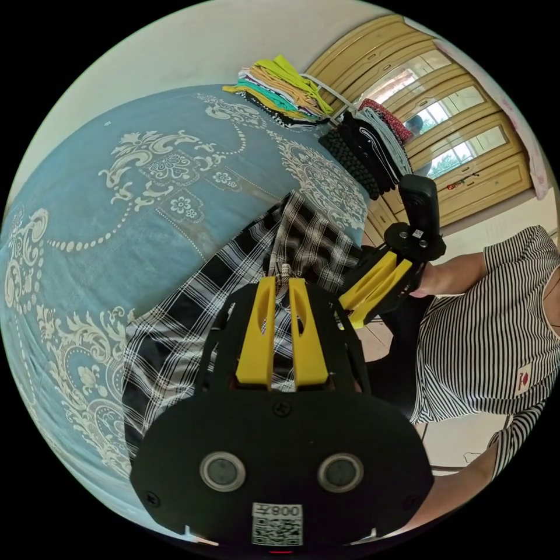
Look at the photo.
estimated depth of the spot at <287, 205>: 499 millimeters
the spot at <245, 240> depth (from camera): 404 millimeters
depth at the spot at <193, 276>: 326 millimeters
